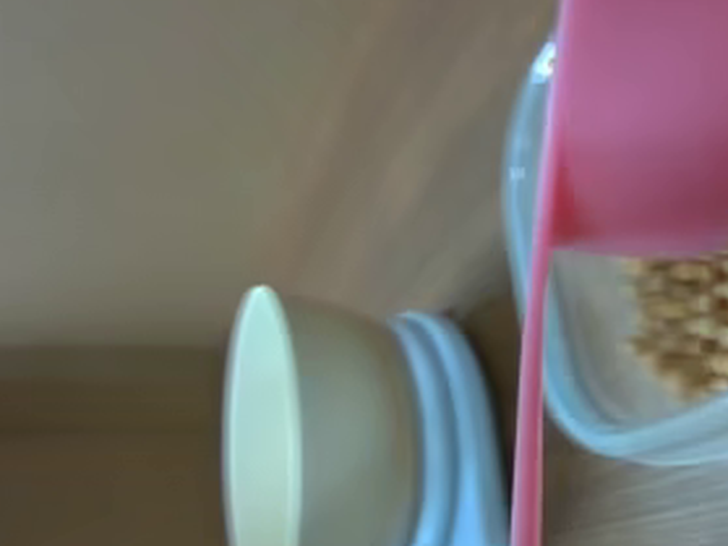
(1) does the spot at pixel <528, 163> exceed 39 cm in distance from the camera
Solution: Nope.
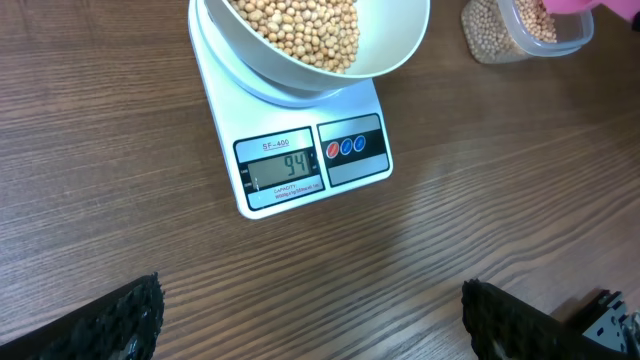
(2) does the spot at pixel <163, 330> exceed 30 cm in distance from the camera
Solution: Nope.
